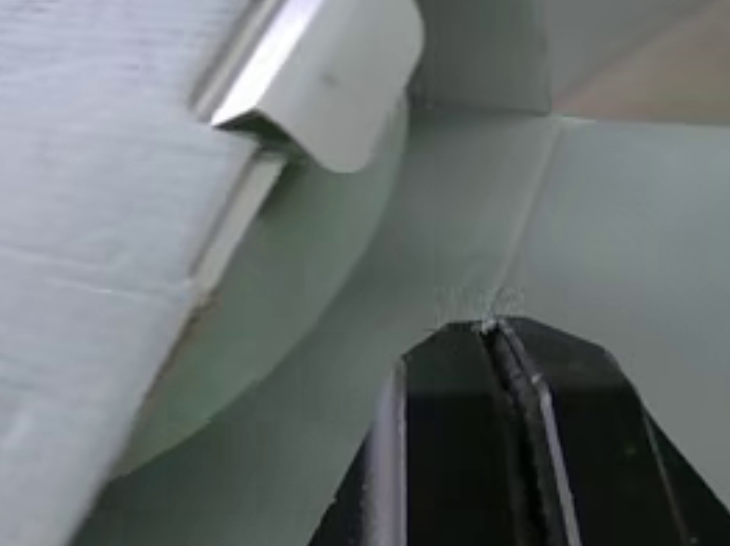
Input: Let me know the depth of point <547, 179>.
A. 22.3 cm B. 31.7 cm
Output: A.
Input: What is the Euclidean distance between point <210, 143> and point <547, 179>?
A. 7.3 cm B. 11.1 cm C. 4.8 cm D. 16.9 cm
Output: B.
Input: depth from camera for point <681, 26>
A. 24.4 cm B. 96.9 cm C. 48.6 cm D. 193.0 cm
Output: A.
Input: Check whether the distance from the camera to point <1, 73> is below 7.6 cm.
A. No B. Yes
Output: A.
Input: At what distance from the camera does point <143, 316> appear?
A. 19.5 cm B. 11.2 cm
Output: B.
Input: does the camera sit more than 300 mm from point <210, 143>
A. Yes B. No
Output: B.
